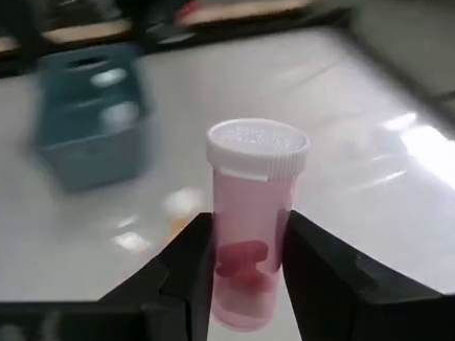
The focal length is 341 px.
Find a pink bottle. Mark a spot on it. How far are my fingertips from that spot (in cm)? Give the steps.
Where the fingertips would meet: at (254, 230), depth ≈ 10.9 cm
Pink bottle: at (252, 220), depth ≈ 8.1 cm
Ahead = object depth − fingertip depth = 8.1 − 10.9 = -2.8 cm
Right of the fingertips ≈ -0.3 cm
Down from the fingertips ≈ -0.7 cm
Distance = √(ahead² + right² + down²) = √((-2.8)² + (-0.3)² + (-0.7)²) = 2.9 cm
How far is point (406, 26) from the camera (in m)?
2.803
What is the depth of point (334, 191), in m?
0.378
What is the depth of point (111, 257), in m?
0.326
